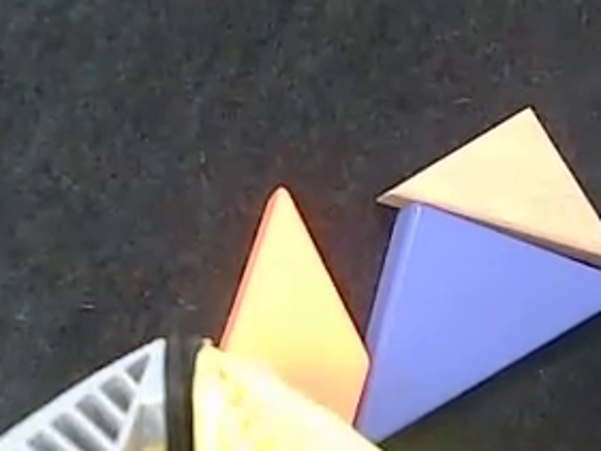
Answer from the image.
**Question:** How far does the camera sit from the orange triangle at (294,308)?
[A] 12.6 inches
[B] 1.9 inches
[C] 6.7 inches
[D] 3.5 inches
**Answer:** C

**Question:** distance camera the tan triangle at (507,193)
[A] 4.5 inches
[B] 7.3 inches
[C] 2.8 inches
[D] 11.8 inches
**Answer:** B

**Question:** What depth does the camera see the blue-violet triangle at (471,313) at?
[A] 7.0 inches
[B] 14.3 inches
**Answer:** A

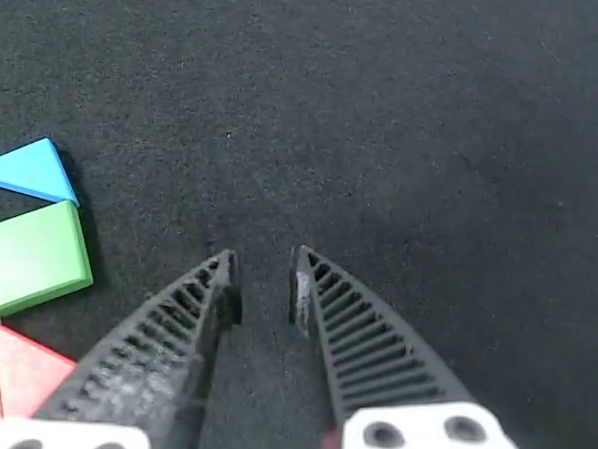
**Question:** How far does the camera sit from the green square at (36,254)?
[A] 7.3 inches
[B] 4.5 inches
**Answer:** A

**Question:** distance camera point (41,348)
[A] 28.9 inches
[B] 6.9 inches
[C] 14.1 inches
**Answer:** B

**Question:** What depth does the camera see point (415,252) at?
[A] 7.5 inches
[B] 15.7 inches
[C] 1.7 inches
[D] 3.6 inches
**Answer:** A

